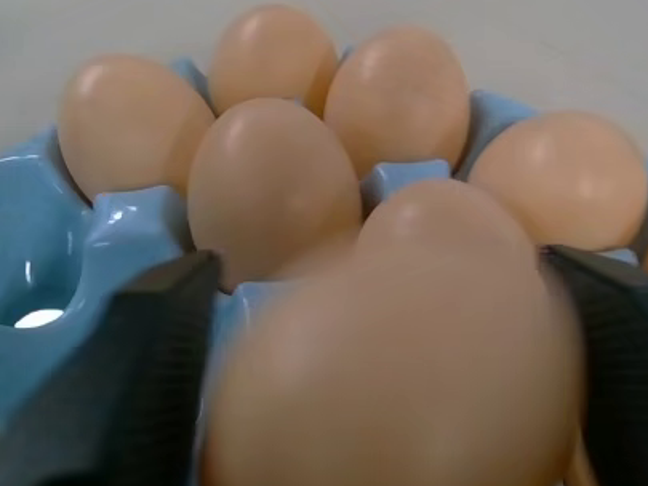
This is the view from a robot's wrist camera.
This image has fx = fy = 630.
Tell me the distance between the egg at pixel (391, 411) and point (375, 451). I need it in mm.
Approximately 4 millimetres

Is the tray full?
No, there is an empty spot on the left side.

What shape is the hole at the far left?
Roughly oval

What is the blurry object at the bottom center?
A brown egg

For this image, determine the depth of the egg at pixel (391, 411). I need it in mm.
Approximately 67 millimetres

